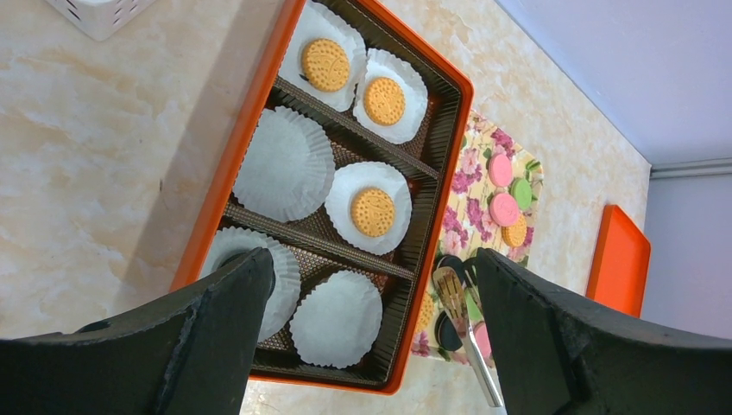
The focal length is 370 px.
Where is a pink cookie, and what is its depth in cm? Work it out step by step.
Location: (504, 207)
Edges: (496, 194), (511, 224)
Span in the image = sqrt((511 - 496)^2 + (224 - 194)^2) = 34 px
Actual span ≈ 4.5 cm
Depth = focal length * actual span / span in the image = 370 * 4.5 / 34 = 49.0 cm
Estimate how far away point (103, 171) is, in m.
0.257
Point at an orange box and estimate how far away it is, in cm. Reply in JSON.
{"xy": [388, 35], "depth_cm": 35.0}
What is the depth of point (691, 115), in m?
0.667
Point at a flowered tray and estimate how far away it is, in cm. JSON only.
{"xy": [471, 231], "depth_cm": 46.9}
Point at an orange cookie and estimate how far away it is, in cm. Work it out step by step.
Location: (385, 103)
Edges: (369, 85), (401, 117)
Span in the image = sqrt((401 - 369)^2 + (117 - 85)^2) = 45 px
Actual span ≈ 4.7 cm
Depth = focal length * actual span / span in the image = 370 * 4.7 / 45 = 38.6 cm
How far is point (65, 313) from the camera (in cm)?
24.4
